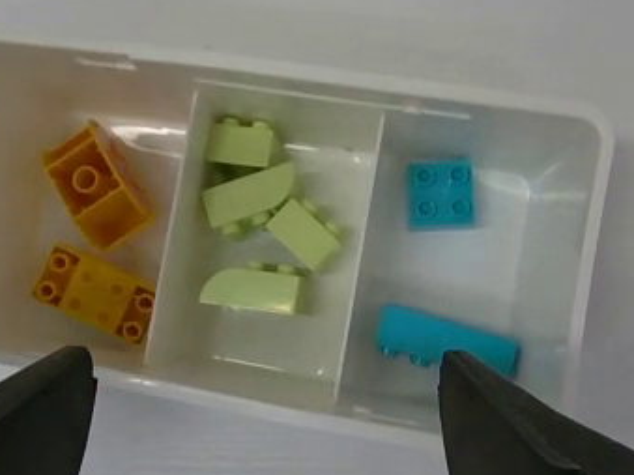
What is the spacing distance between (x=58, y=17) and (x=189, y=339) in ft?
0.654

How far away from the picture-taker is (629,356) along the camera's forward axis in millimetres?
361

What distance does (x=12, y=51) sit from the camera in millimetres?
326

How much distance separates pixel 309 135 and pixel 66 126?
0.137 meters

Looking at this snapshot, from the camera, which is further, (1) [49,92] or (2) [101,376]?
(1) [49,92]

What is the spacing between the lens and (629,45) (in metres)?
0.379

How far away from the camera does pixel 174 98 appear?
0.350 meters

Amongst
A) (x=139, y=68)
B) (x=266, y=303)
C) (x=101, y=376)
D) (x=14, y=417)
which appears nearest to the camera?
(x=14, y=417)

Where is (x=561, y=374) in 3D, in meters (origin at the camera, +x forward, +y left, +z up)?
(0.279, -0.093, -0.052)

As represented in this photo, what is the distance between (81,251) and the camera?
38.4cm

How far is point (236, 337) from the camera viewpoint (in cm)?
37.8

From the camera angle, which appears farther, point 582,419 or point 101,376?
point 582,419

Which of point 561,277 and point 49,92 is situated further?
point 49,92

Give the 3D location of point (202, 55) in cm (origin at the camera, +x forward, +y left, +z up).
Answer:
(30.4, 4.7, 7.5)

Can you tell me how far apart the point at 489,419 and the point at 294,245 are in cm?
24.0

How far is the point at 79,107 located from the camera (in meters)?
0.390

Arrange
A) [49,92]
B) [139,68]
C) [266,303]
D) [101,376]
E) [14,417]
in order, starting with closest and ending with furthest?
[14,417]
[101,376]
[139,68]
[266,303]
[49,92]

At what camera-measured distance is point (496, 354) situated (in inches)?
13.17

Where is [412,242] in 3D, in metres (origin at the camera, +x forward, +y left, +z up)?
(0.377, -0.048, -0.003)

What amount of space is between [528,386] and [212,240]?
0.167 m

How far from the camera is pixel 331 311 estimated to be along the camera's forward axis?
0.377 metres

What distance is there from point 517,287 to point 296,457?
141 millimetres

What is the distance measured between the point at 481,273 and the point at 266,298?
11.0 centimetres
